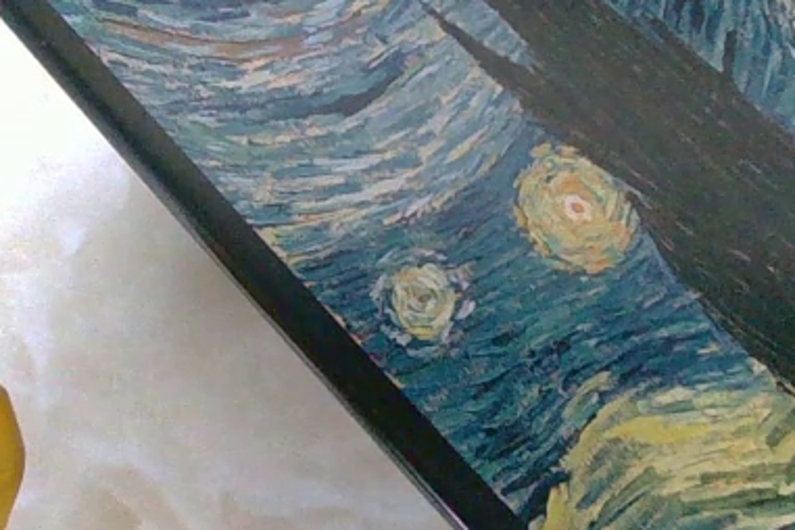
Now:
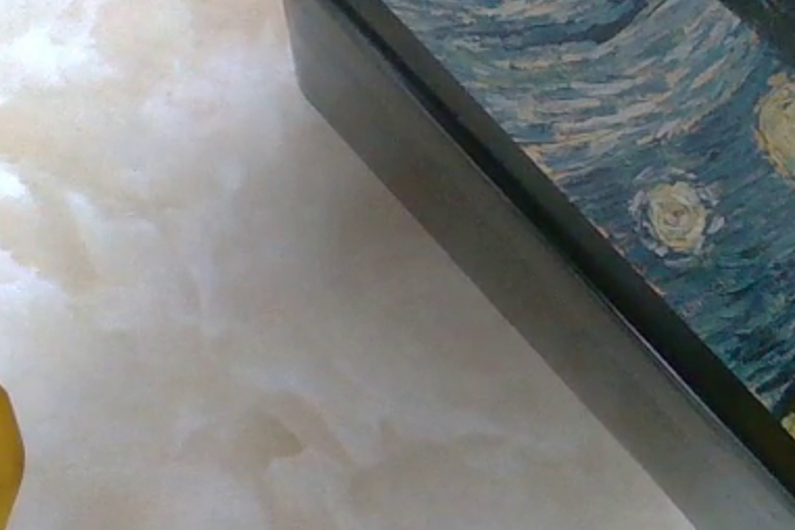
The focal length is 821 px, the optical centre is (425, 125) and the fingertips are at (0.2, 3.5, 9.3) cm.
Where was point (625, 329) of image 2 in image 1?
[362, 423]
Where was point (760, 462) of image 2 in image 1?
out of view
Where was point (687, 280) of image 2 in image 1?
[430, 371]
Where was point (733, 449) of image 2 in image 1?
out of view
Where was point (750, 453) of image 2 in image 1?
out of view
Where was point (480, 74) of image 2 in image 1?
[215, 151]
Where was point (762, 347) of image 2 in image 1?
[511, 443]
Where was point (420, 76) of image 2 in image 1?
[152, 153]
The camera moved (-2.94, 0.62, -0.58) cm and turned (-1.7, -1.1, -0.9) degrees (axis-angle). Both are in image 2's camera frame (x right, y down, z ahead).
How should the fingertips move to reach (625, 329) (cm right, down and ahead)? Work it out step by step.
In image 1: (362, 423)
Lens distortion: small
Corrected for the turn = (362, 423) rotated by (1.7, 1.1, 0.9) degrees = (374, 394)
Shift in x = 374 - 625 = -251 px
Pixels from centre = 374 - 425 = -51 px
Depth = (focal length · move right - pixels from centre · move ahead) / shift = (821 · (-2.94) - (-51) · (-0.58)) / (-251) = (-2413.74 - 29.58) / (-251) = -2443.32 / (-251) = 9.7 cm
Right of the camera = (x - centre x) · depth / focal length = (625 - 425) · 9.7 / 821 = 2.4 cm
Down from the camera = (y - centre y) · depth / focal length = (329 - 125) · 9.7 / 821 = 2.4 cm
From the fingertips = (right, down, depth) - fingertips = (2.4, 2.4, 9.7) - (0.2, 3.5, 9.3) = (2.2, -1.1, 0.4) cm
Between the fingers? maybe
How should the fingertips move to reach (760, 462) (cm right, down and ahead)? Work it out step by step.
In image 1: out of view, so can't triangulate
Depth by eye ≈ 9.4 cm
Right of the camera = (x - centre x) · depth / focal length = (760 - 425) · 9.4 / 821 = 3.8 cm
Down from the camera = (y - centre y) · depth / focal length = (462 - 125) · 9.4 / 821 = 3.9 cm
From the fingertips = (right, down, depth) - fingertips = (3.8, 3.9, 9.4) - (0.2, 3.5, 9.3) = (3.6, 0.4, 0.1) cm
Between the fingers? maybe
